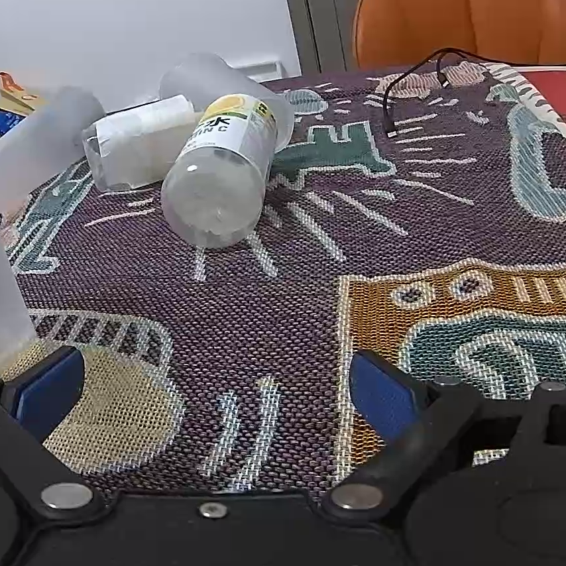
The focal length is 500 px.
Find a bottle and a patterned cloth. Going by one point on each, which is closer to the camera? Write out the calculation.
Bottle: at (215, 185), depth ≈ 28.4 cm
Patterned cloth: at (469, 244), depth ≈ 23.9 cm
Compare the depths: 23.9 < 28.4
Answer: patterned cloth
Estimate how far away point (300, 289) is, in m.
0.248
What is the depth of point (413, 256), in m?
0.248
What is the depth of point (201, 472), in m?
0.169
